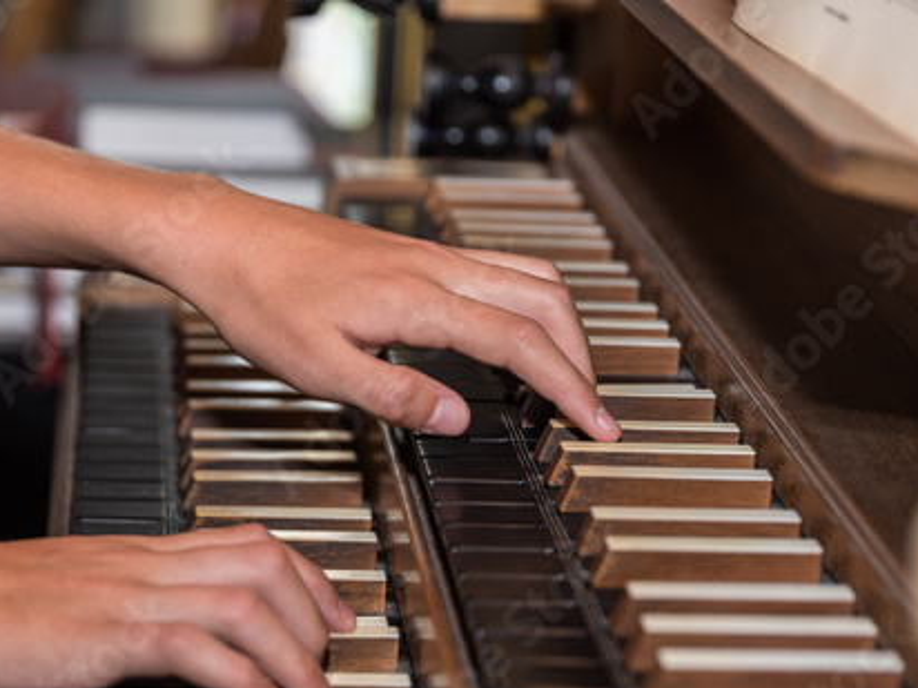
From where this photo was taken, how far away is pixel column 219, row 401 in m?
Around 1.019 meters.
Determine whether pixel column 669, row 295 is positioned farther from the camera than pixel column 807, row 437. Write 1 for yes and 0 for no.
1
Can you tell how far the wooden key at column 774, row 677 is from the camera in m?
About 0.712 meters.
